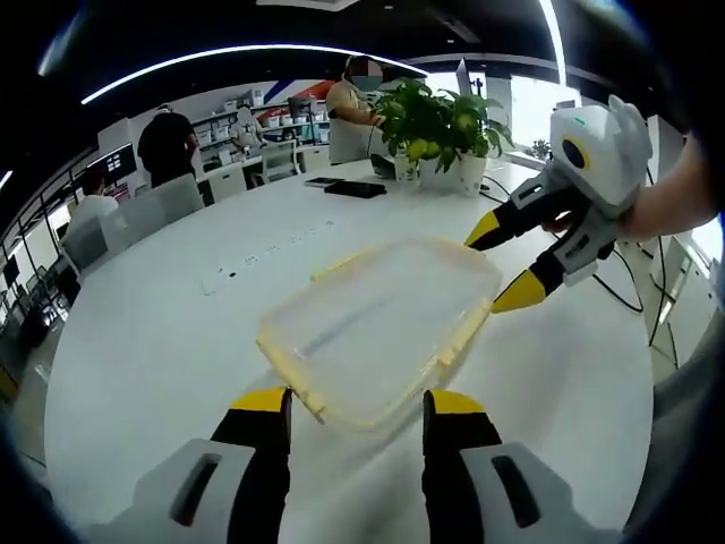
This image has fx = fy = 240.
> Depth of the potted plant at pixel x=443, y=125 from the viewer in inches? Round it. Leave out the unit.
18
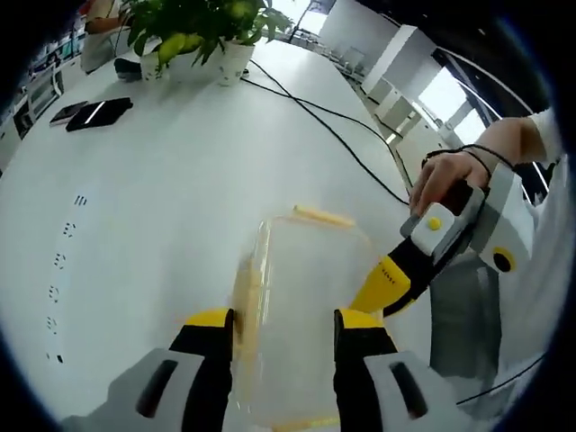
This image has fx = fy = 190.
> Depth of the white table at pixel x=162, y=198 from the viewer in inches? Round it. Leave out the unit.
7
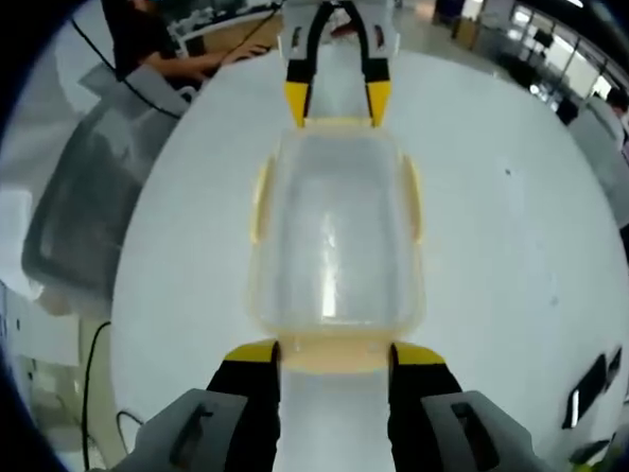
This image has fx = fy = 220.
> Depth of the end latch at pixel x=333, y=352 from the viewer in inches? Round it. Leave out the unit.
4
